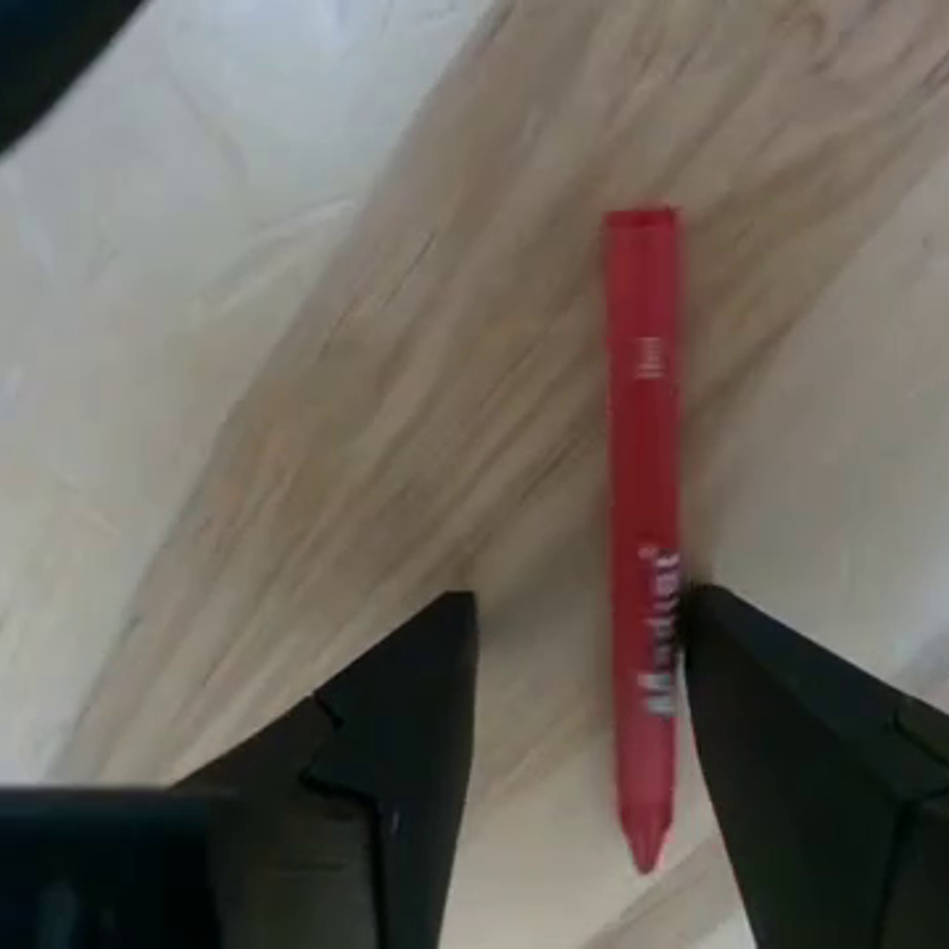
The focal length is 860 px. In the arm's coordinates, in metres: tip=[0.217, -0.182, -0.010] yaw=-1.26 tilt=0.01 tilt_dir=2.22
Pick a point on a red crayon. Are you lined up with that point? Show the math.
Red crayon: at (641, 528)
Where the gripper would land: (584, 621)
Gap right in the image ≈ 0.006 m
Gap up in the image ≈ 0.016 m
Image right, in the arm's axes = (cos(yaw), sin(yaw)) = (cos(-1.26), sin(-1.26)) = (0.306, -0.952)
Image up, in the arm's axes = (-sin(yaw), cos(yaw)) = (0.952, 0.306)
Move = gap right × image right + gap up × image up = 0.006 × (0.306, -0.952) + 0.016 × (0.952, 0.306) = (0.017, -0.001) m
Target = tip + move = (0.217, -0.182) + (0.017, -0.001) = (0.234, -0.183) m
Length of the move = √(0.017² + (-0.001)²) = 0.017 m
Lined up (within 0.02 m)? 0.017 < 0.02, so yes
